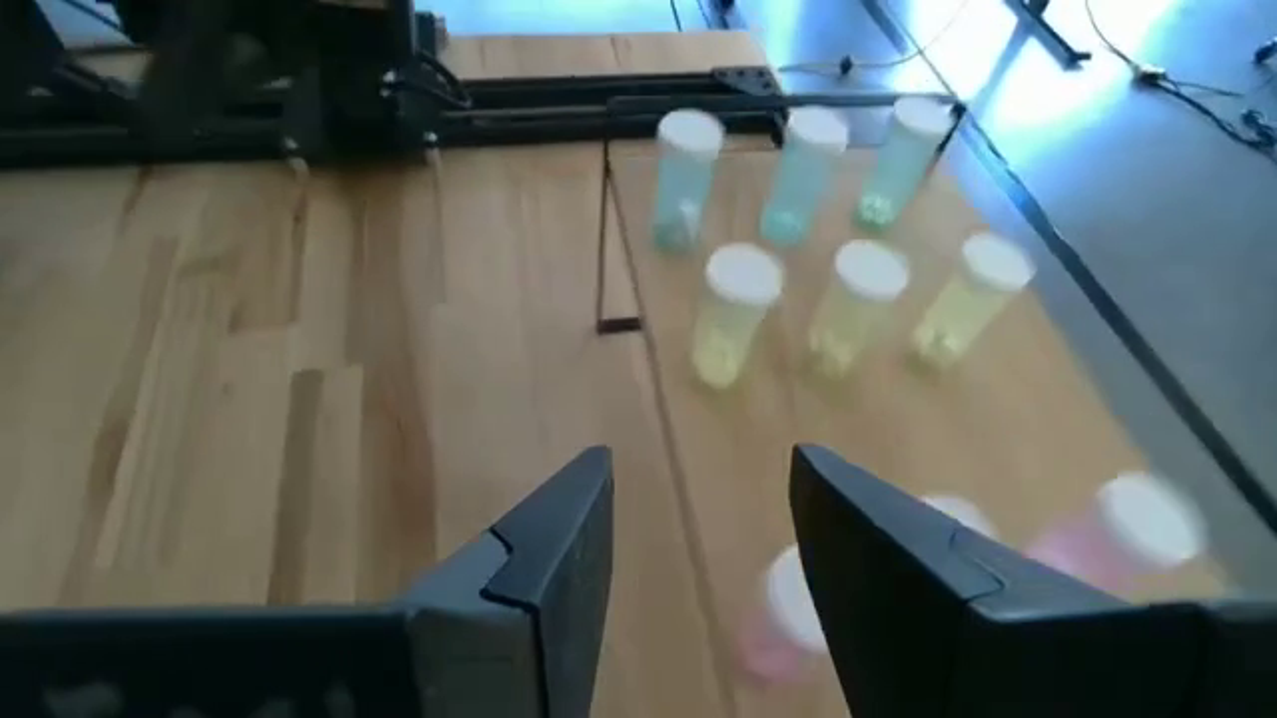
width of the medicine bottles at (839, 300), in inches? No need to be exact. Approx. 1 in
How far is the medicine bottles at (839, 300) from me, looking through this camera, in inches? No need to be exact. Approx. 9 in
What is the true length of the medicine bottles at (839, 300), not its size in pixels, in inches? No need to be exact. Approx. 2 in
